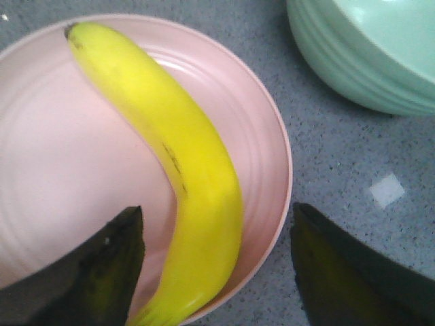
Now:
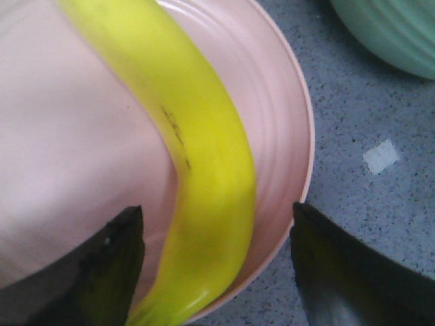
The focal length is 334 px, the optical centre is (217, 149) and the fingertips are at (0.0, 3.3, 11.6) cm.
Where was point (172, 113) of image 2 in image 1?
[171, 148]
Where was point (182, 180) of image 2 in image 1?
[180, 203]
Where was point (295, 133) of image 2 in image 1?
[276, 162]
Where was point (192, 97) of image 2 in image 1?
[186, 134]
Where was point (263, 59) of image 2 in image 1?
[248, 103]
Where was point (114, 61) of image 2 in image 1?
[125, 110]
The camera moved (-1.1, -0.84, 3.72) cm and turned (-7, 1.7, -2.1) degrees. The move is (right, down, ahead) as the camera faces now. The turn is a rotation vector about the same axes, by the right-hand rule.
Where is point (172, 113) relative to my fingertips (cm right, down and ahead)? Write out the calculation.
Same point in image 1: (171, 148)
Lens distortion: small
Without the rotation = (171, 148) rotated by (7, -1.7, 2.1) degrees = (161, 105)
Parallax in x = 161 − 172 = -11 px
Pixels from centre = 161 − 217 = -56 px
Depth = (focal length × move right − pixels from centre × move ahead) ÷ parallax = (334 × (-1.1) − (-56) × 3.72) ÷ (-11) = (-367.4 − (-208.32)) ÷ (-11) = -159.08 ÷ (-11) = 14.5 cm
Right of the camera = (x − centre x) × depth ÷ focal length = (172 − 217) × 14.5 ÷ 334 = -2.0 cm
Down from the camera = (y − centre y) × depth ÷ focal length = (113 − 149) × 14.5 ÷ 334 = -1.6 cm
From the fingertips = (right, down, depth) − fingertips = (-2.0, -1.6, 14.5) − (0.0, 3.3, 11.6) = (-2.0, -4.9, 2.9) cm
Between the fingers? no
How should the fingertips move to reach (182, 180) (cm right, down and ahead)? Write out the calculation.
Same point in image 1: (180, 203)
Lens distortion: small
Without the rotation = (180, 203) rotated by (7, -1.7, 2.1) degrees = (169, 160)
Parallax in y = 160 − 180 = -20 px
Pixels from centre = 160 − 149 = 11 px
Depth = (focal length × move down − pixels from centre × move ahead) ÷ parallax = (334 × (-0.84) − 11 × 3.72) ÷ (-20) = (-280.56 − 40.92) ÷ (-20) = -321.48 ÷ (-20) = 16.1 cm
Right of the camera = (x − centre x) × depth ÷ focal length = (182 − 217) × 16.1 ÷ 334 = -1.7 cm
Down from the camera = (y − centre y) × depth ÷ focal length = (180 − 149) × 16.1 ÷ 334 = 1.5 cm
From the fingertips = (right, down, depth) − fingertips = (-1.7, 1.5, 16.1) − (0.0, 3.3, 11.6) = (-1.7, -1.8, 4.5) cm
Between the fingers? no
